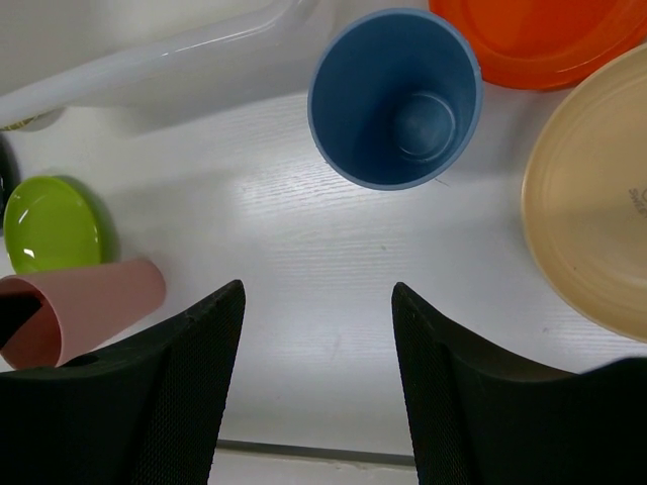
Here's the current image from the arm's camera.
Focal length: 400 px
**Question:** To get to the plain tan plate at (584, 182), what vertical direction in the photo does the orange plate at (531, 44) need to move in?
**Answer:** down

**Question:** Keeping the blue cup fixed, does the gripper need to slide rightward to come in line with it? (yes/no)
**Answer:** yes

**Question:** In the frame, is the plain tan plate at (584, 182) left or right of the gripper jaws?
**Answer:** right

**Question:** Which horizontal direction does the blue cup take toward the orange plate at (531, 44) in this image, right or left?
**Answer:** right

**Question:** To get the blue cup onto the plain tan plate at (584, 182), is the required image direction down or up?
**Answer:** down

